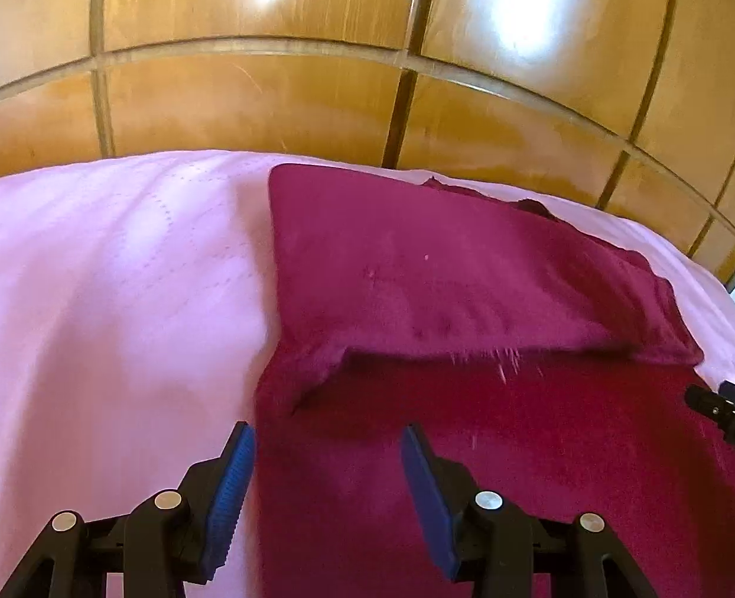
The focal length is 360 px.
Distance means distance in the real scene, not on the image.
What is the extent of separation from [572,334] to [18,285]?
395mm

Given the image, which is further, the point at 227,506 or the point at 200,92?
the point at 200,92

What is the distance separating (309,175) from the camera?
0.868 feet

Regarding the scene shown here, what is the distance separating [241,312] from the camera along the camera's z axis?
20.0cm

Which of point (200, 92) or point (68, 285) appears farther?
point (200, 92)

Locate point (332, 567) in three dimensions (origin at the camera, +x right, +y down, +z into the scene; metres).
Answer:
(-0.010, 0.095, 0.104)

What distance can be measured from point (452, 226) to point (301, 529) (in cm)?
20.7

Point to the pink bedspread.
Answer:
[64, 331]

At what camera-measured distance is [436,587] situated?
0.104m

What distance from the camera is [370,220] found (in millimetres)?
234

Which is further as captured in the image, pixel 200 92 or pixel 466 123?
pixel 466 123

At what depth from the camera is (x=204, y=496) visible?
2.72 inches

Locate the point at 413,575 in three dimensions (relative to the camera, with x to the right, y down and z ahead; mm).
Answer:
(20, 101, 107)

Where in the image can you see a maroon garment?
[448, 301]

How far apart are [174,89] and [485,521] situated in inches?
18.97

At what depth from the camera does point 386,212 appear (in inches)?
9.51

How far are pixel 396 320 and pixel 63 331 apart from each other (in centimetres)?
19.8

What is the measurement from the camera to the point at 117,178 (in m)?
0.297

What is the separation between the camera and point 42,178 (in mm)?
285

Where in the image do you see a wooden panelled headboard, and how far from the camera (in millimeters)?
(270, 100), 384 millimeters
